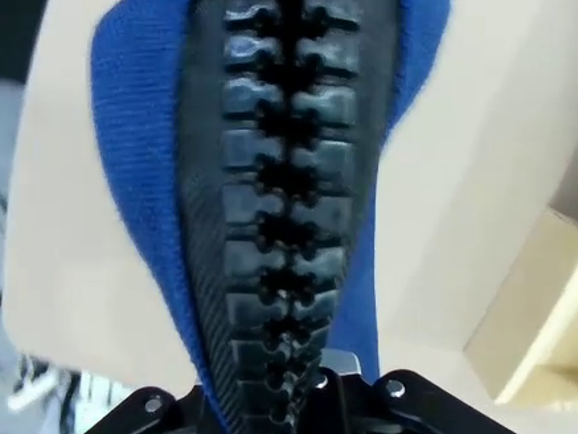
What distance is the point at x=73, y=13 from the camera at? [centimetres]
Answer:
Around 32.8 centimetres.
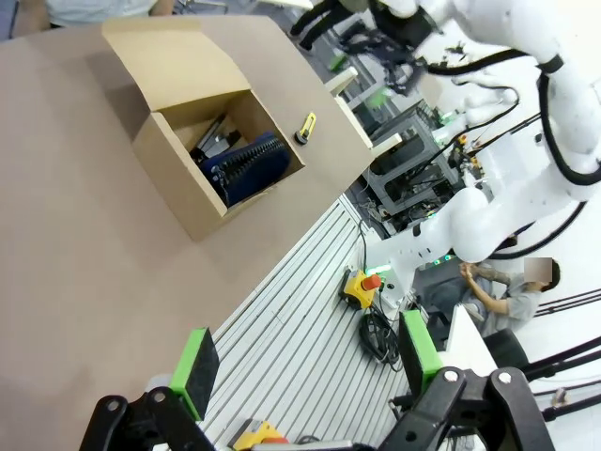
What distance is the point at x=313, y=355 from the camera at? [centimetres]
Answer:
Around 75.2 centimetres.
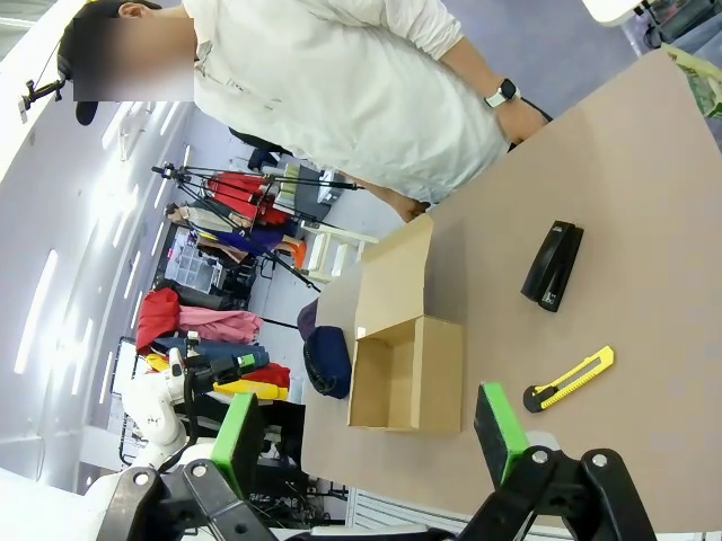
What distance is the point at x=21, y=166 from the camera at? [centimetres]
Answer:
Around 201.0 centimetres.
